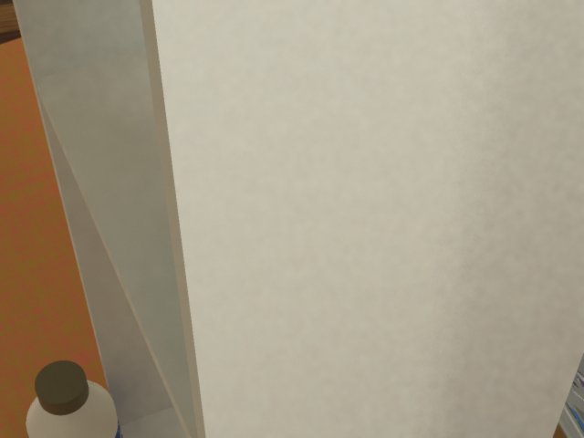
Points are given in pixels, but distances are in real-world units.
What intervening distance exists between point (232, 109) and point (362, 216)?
0.206ft

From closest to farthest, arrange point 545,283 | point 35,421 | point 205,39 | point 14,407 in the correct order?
point 205,39 → point 545,283 → point 35,421 → point 14,407

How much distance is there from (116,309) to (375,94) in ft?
1.38

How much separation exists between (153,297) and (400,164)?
0.17 m

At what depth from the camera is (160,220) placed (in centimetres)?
43.4

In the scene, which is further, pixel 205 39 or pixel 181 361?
pixel 181 361

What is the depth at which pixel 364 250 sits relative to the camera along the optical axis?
29.2 cm

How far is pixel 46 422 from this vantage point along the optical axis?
62.2 centimetres

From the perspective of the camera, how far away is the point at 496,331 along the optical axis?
36.0 centimetres

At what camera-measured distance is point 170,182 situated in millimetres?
246

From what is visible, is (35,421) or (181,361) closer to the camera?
(181,361)

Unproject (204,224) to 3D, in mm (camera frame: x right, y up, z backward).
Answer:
(-21, -1, -255)

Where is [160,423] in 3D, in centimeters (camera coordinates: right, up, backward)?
(-9.2, -14.3, -73.2)

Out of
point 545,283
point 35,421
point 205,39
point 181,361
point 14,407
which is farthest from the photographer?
point 14,407

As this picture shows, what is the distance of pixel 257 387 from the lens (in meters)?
0.32

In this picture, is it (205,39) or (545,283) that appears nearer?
(205,39)

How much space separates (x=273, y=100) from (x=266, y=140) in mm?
12

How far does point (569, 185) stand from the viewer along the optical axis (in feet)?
1.03

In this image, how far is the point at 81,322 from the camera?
802 millimetres

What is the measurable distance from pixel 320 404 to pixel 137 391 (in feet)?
1.27

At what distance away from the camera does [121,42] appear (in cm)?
49.9

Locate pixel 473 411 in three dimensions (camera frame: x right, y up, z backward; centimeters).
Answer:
(6.9, -7.3, -39.8)

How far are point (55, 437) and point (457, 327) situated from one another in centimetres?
35.2
